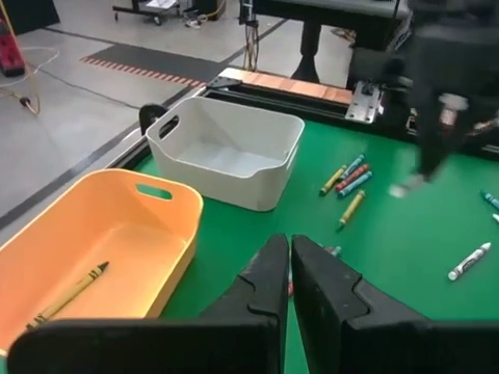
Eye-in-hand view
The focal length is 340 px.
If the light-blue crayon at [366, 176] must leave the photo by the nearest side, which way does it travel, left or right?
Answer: Right
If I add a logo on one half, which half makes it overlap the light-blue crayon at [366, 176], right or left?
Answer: Right
